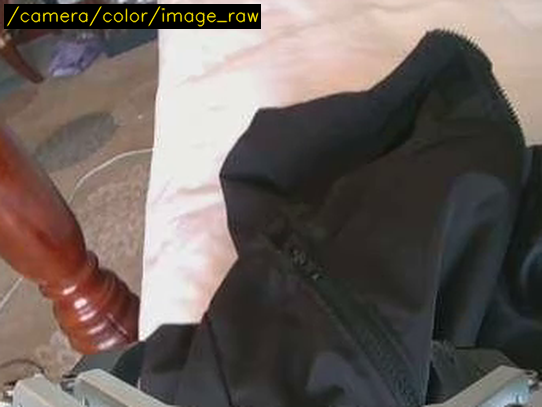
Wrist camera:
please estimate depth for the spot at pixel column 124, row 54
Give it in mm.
About 2836 mm.

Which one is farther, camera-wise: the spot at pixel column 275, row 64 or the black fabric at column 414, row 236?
The spot at pixel column 275, row 64.

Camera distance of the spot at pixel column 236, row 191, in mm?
About 526 mm.

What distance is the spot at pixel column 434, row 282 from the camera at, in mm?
About 326 mm.

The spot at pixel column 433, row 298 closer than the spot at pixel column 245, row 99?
Yes.

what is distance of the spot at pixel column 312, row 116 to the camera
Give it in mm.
About 523 mm.

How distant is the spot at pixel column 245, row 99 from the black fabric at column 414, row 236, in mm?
About 423 mm.

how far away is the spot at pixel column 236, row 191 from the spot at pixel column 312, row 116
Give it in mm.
About 89 mm.

